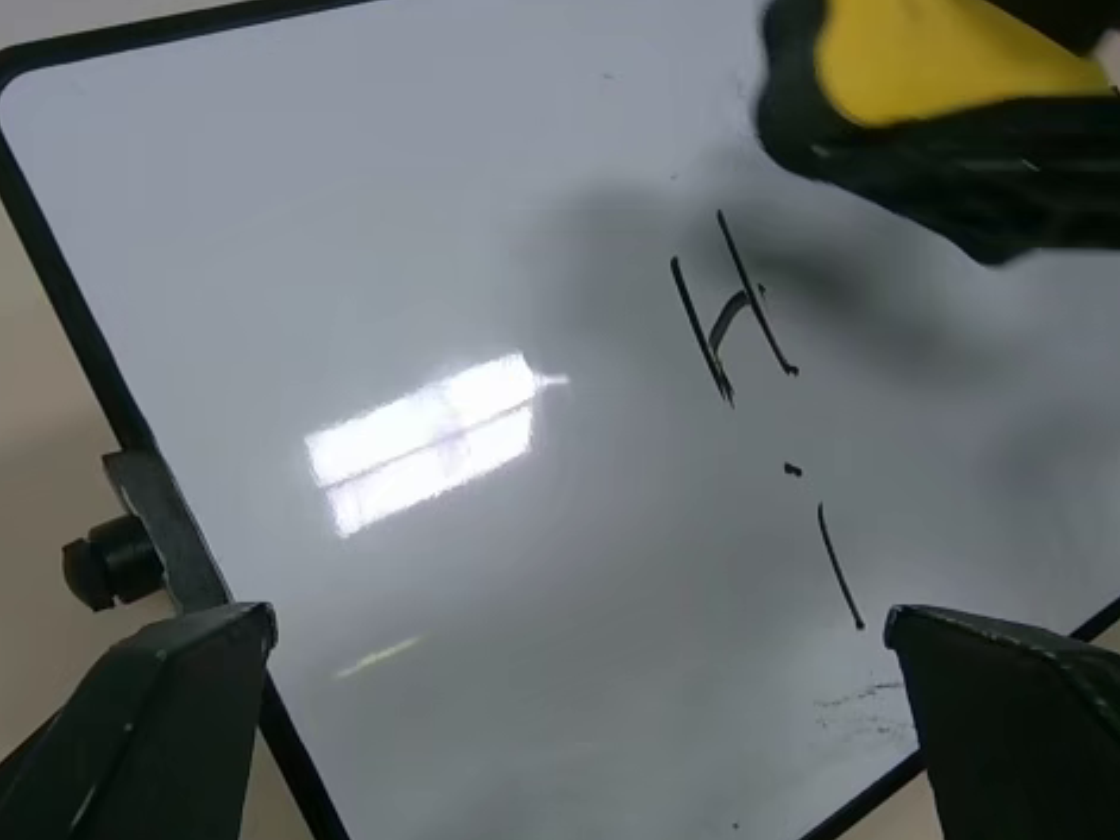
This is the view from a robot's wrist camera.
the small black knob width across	1.3 cm.
